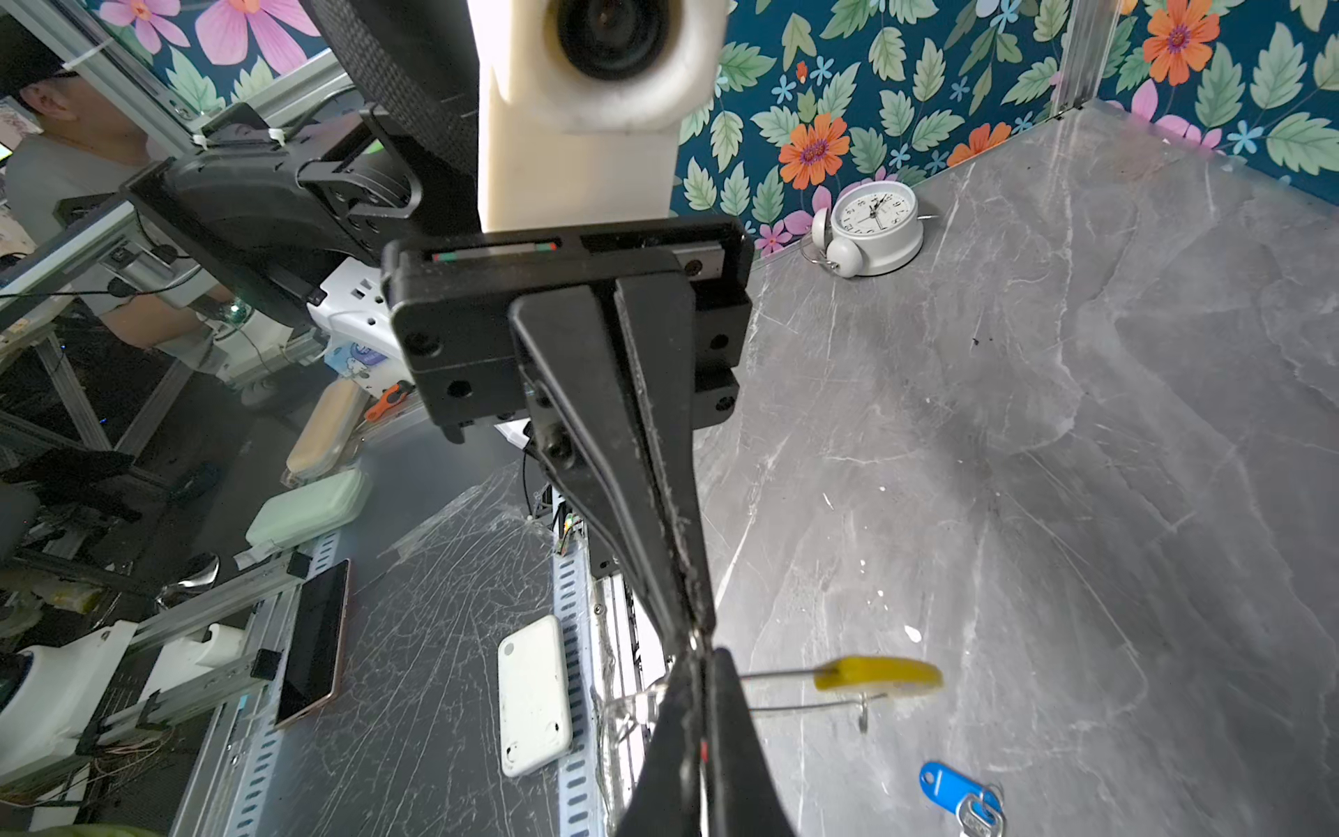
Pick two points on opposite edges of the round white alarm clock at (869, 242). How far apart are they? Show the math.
Physical size ≈ 11.7 cm
Edge pixels: (856, 188), (878, 274)
Apparent size = √((878 - 856)² + (274 - 188)²) = 89 px
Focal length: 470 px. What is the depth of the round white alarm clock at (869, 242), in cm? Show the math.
Depth = focal length · physical size / apparent size = 470 · 11.7 / 89 = 61.8 cm
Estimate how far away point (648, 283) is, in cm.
12.0
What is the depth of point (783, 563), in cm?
44.0
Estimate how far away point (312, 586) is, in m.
0.609
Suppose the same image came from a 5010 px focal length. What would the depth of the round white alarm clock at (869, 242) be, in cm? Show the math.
Depth = focal length · physical size / apparent size = 5010 · 11.7 / 89 = 658.6 cm
